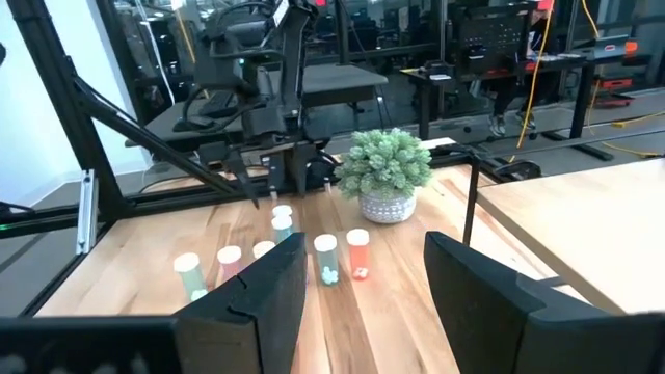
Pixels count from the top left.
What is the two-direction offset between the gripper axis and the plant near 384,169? 2.1 in right; 3.5 in down.
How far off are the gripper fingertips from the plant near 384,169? ~14.7 in.
